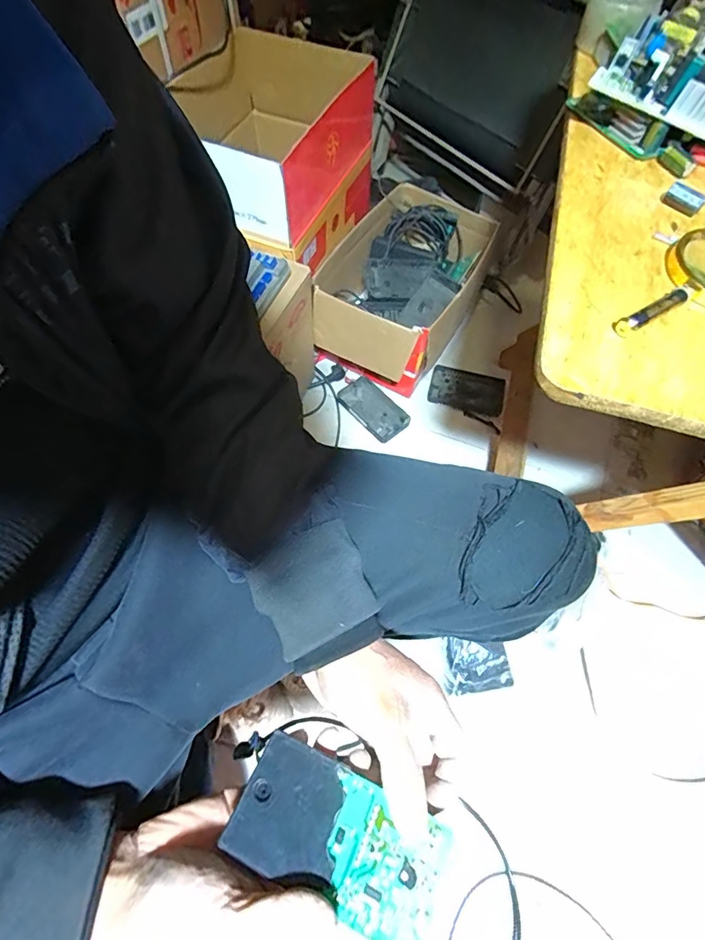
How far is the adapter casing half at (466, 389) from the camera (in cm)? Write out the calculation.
Edges: (429, 384), (503, 401)
Actual size ≈ 16.8 cm
Size in the image = sqrt((503 - 429)^2 + (401 - 384)^2) = 76 px
Focal length ≈ 470 px
Depth = focal length * actual size / size in the image = 470 * 16.8 / 76 = 103.9 cm
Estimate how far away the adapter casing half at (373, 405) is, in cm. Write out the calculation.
Edges: (347, 384), (399, 434)
Actual size ≈ 15.2 cm
Size in the image = sqrt((399 - 347)^2 + (434 - 384)^2) = 72 px
Depth = focal length * actual size / size in the image = 470 * 15.2 / 72 = 99.2 cm
